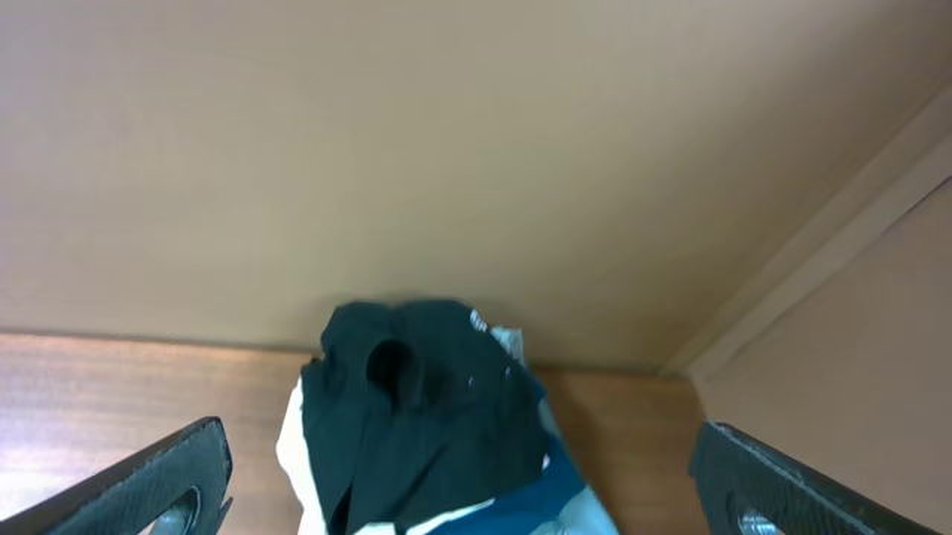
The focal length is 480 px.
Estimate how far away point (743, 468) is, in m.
0.080
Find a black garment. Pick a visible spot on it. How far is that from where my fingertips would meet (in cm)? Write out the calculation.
Where the fingertips would meet: pixel (470, 443), depth: about 9.5 cm
Black garment: pixel (424, 436), depth: about 41.9 cm
Forward = object depth - fingertip depth = 41.9 - 9.5 = 32.4 cm
Right of the fingertips: about -4.0 cm
Down from the fingertips: about 11.3 cm
Distance = sqrt(forward^2 + right^2 + down^2) = sqrt(32.4^2 + (-4.0)^2 + 11.3^2) = 34.5 cm
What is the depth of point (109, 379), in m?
0.564
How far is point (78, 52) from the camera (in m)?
0.328
